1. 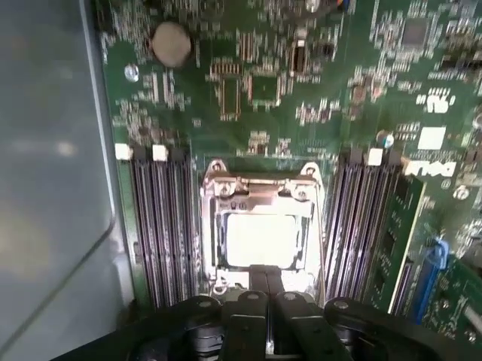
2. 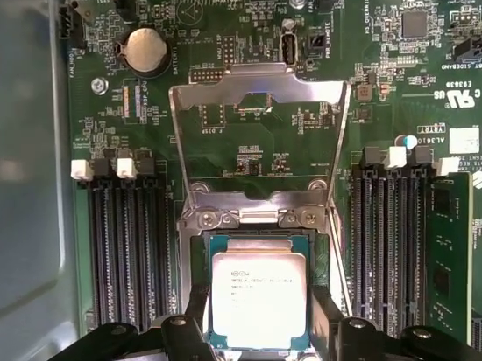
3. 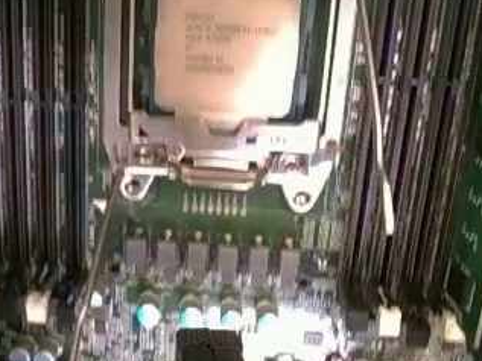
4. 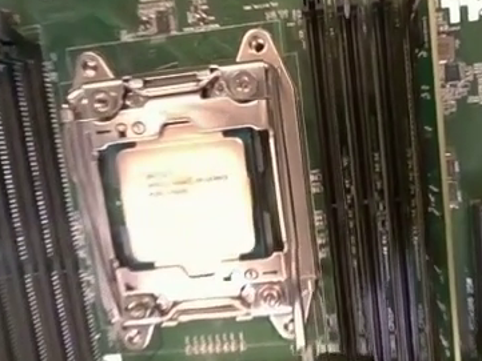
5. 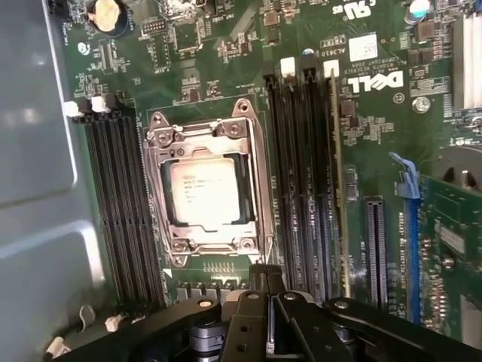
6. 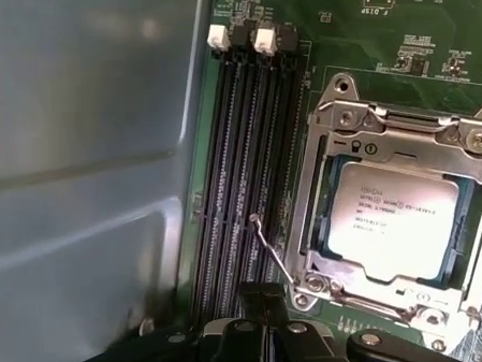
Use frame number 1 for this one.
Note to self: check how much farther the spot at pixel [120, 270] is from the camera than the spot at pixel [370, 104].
1.7 inches
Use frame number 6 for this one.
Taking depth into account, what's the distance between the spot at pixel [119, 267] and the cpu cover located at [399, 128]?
4.9 inches
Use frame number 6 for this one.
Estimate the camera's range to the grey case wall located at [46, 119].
4.7 inches
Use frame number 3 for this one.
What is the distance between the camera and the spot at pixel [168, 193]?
7.9 inches
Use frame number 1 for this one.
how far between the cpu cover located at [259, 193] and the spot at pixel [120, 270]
4.4 inches
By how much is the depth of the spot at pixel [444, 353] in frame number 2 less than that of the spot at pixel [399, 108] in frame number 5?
2.4 inches
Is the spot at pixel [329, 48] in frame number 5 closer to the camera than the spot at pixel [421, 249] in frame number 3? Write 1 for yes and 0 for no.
1
